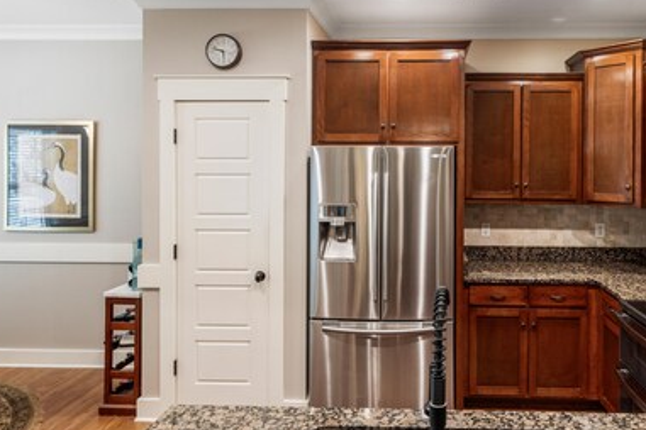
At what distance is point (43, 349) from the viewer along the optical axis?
15.0ft

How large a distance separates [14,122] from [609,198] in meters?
4.63

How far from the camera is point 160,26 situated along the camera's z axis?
124 inches

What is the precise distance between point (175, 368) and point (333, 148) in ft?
5.61

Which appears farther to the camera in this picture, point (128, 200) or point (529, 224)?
point (128, 200)

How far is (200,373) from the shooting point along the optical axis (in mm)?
3362

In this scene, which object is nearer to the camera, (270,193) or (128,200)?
(270,193)

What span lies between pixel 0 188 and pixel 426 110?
356 centimetres

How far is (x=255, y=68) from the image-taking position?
307 centimetres

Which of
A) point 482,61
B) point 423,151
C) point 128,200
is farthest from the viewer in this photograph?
point 128,200

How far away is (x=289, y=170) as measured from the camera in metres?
3.11

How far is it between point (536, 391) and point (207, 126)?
271cm

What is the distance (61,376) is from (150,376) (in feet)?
4.28

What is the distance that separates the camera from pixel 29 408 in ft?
12.7

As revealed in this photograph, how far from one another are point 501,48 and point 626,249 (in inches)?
71.0

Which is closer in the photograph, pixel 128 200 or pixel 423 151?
pixel 423 151

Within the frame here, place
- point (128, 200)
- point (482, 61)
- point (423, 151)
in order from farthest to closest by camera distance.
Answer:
point (128, 200) > point (482, 61) > point (423, 151)

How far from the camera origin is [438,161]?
2.86m

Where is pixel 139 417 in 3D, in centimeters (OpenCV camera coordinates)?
(-112, 126, 352)

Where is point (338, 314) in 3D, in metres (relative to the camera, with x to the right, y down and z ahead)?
(0.12, 0.59, 3.08)

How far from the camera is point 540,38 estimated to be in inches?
134

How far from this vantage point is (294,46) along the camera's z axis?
3.01 meters

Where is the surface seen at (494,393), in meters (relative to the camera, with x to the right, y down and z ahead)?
(1.13, 1.15, 3.15)
